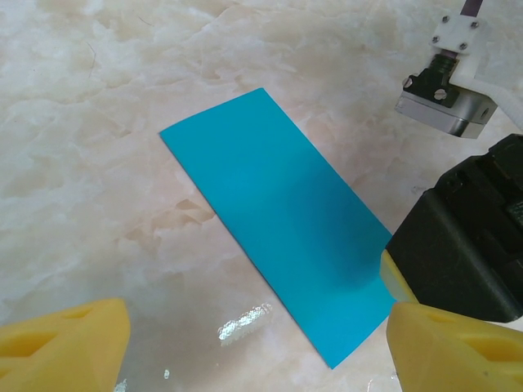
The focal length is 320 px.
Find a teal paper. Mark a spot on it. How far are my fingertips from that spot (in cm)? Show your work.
Where the fingertips would meet: pixel (259, 316), depth ≈ 9.4 cm
Teal paper: pixel (315, 241), depth ≈ 21.8 cm
Forward = object depth - fingertip depth = 21.8 - 9.4 = 12.4 cm
Right of the fingertips ≈ 3.9 cm
Down from the fingertips ≈ -0.5 cm
Total distance = √(forward² + right² + down²) = √(12.4² + 3.9² + (-0.5)²) = 13.0 cm
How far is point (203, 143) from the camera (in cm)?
23.4
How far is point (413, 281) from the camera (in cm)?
14.7
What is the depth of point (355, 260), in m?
0.218
